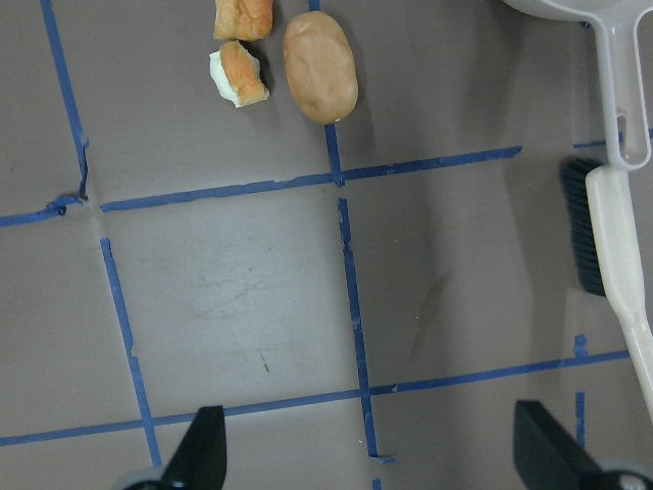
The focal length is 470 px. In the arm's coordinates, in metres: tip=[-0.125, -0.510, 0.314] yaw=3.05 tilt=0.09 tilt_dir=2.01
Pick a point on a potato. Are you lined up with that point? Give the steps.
Potato: at (320, 68)
Where the gripper would land: (329, 244)
Error right in the image: about -0.006 m
Error up in the image: about 0.158 m
Image right, in the arm's axes = (cos(yaw), sin(yaw)) = (cos(3.05), sin(3.05)) = (-0.996, 0.091)
Image up, in the arm's axes = (-sin(yaw), cos(yaw)) = (-0.091, -0.996)
Move = error right * image right + error up * image up = -0.006 * (-0.996, 0.091) + 0.158 * (-0.091, -0.996) = (-0.008, -0.158) m
Target = tip + move = (-0.125, -0.510) + (-0.008, -0.158) = (-0.133, -0.668) m
Length of the move = sqrt((-0.008)^2 + (-0.158)^2) = 0.158 m
Lined up (within 0.02 m)? 0.158 >= 0.02, so no
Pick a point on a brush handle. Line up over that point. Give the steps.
Brush handle: at (606, 183)
Where the gripper would land: (329, 244)
Error right in the image: about 0.246 m
Error up in the image: about 0.058 m
Image right, in the arm's axes = (cos(yaw), sin(yaw)) = (cos(3.05), sin(3.05)) = (-0.996, 0.091)
Image up, in the arm's axes = (-sin(yaw), cos(yaw)) = (-0.091, -0.996)
Move = error right * image right + error up * image up = 0.246 * (-0.996, 0.091) + 0.058 * (-0.091, -0.996) = (-0.250, -0.035) m
Target = tip + move = (-0.125, -0.510) + (-0.250, -0.035) = (-0.375, -0.545) m
Length of the move = sqrt((-0.250)^2 + (-0.035)^2) = 0.252 m
Lined up before moving (within 0.02 m)? 0.252 >= 0.02, so no
